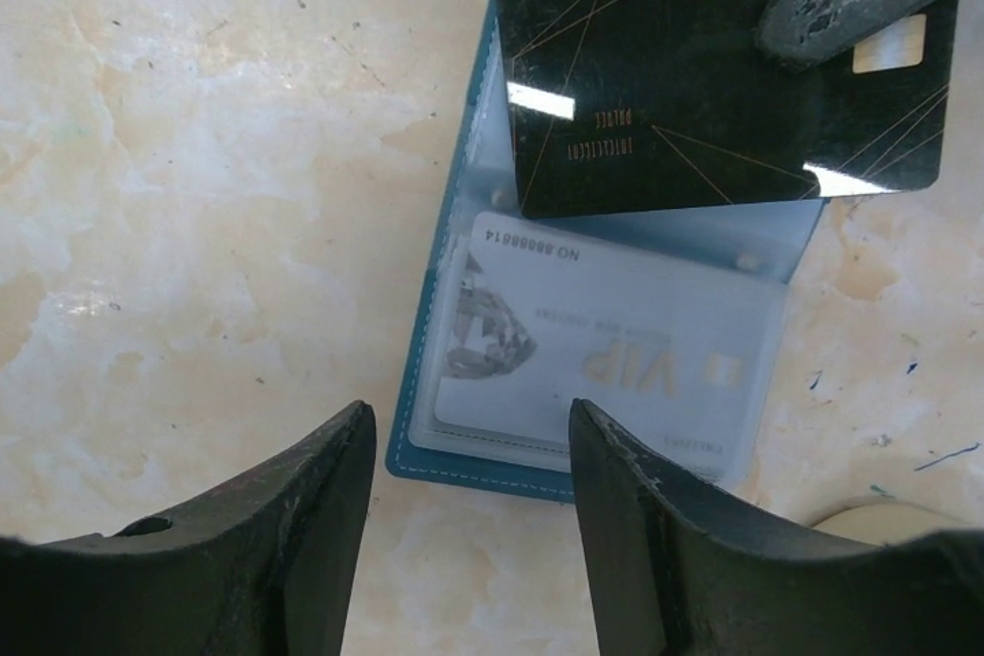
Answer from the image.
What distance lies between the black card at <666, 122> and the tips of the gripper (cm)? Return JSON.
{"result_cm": 8.1}
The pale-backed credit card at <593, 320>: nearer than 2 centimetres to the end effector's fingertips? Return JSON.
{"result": false}
